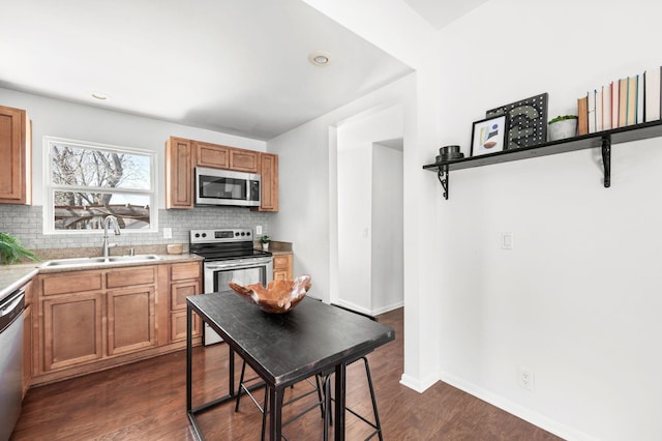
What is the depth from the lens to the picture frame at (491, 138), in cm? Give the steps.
Edges: (488, 117), (488, 154)
Physical size parallel to the image plane ≈ 25.3 cm
Size in pixels = 154 − 117 = 37 px
Focal length ≈ 290 px
Distance = focal length × physical size / size in pixels = 290 × 25.3 / 37 = 198.3 cm
